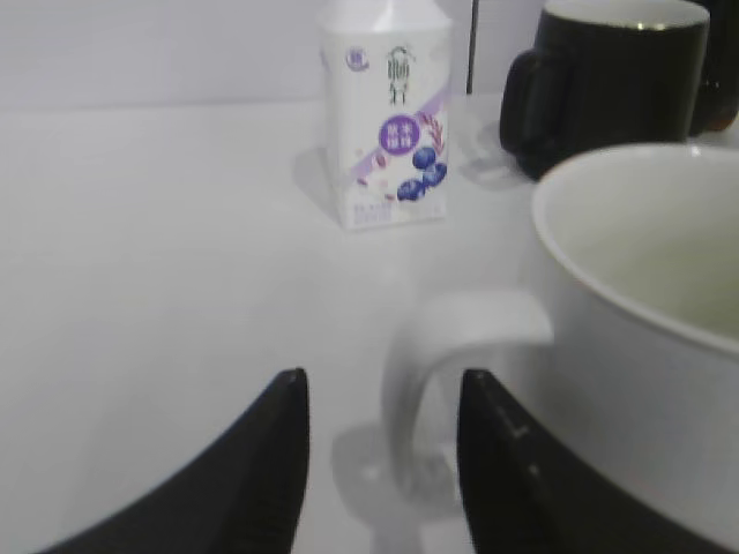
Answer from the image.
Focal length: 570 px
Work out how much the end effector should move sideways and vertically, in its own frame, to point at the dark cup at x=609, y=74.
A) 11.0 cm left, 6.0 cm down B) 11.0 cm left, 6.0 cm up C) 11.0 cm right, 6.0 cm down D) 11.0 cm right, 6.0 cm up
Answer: D
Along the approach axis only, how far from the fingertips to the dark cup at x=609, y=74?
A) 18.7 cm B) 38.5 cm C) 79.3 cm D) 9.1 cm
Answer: A
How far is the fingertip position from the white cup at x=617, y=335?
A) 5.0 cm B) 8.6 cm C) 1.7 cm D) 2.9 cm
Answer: A
